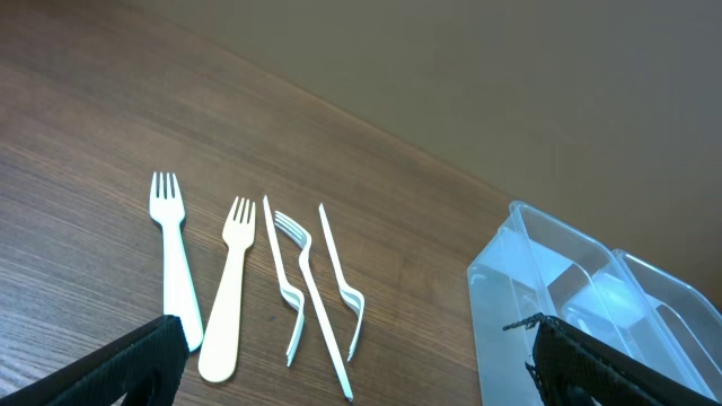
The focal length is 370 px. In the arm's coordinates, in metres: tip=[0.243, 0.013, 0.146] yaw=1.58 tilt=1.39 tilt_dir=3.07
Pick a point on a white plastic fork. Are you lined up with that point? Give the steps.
White plastic fork: at (291, 293)
Spot straight below the gripper: below the picture
Error right in the picture ≈ 0.012 m
Error up in the picture ≈ 0.130 m
Picture right, in the arm's axes = (cos(yaw), sin(yaw)) = (cos(1.58), sin(1.58)) = (-0.009, 1.000)
Picture up, in the arm's axes = (-sin(yaw), cos(yaw)) = (-1.000, -0.009)
Move = error right * picture right + error up * picture up = 0.012 * (-0.009, 1.000) + 0.130 * (-1.000, -0.009) = (-0.130, 0.011) m
Target = tip + move = (0.243, 0.013) + (-0.130, 0.011) = (0.113, 0.024) m
Distance to move = sqrt((-0.130)^2 + 0.011^2) = 0.130 m
Lined up (within 0.02 m)? 0.130 >= 0.02, so no
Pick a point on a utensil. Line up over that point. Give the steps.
Utensil: at (219, 351)
Spot straight below the gripper: below the picture
Error right in the picture ≈ -0.025 m
Error up in the picture ≈ 0.072 m
Picture right, in the arm's axes = (cos(yaw), sin(yaw)) = (cos(1.58), sin(1.58)) = (-0.009, 1.000)
Picture up, in the arm's axes = (-sin(yaw), cos(yaw)) = (-1.000, -0.009)
Move = error right * picture right + error up * picture up = -0.025 * (-0.009, 1.000) + 0.072 * (-1.000, -0.009) = (-0.072, -0.026) m
Target = tip + move = (0.243, 0.013) + (-0.072, -0.026) = (0.171, -0.013) m
Distance to move = sqrt((-0.072)^2 + (-0.026)^2) = 0.077 m
Lined up before the move (within 0.02 m)? 0.077 >= 0.02, so no
